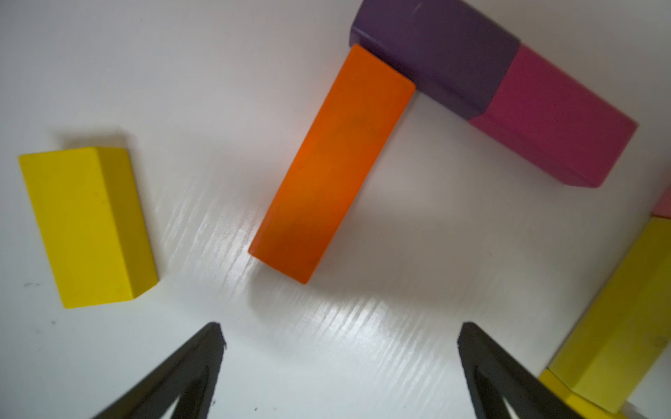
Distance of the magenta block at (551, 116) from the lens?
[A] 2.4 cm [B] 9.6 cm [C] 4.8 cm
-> B
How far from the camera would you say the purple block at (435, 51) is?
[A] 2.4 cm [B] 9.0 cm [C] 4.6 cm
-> B
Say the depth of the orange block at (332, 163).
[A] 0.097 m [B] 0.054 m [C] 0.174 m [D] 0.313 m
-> A
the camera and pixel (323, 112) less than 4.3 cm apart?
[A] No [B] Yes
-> A
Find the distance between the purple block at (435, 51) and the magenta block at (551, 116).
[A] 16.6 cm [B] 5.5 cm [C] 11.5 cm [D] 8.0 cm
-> B
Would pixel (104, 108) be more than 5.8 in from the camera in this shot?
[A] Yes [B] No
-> B
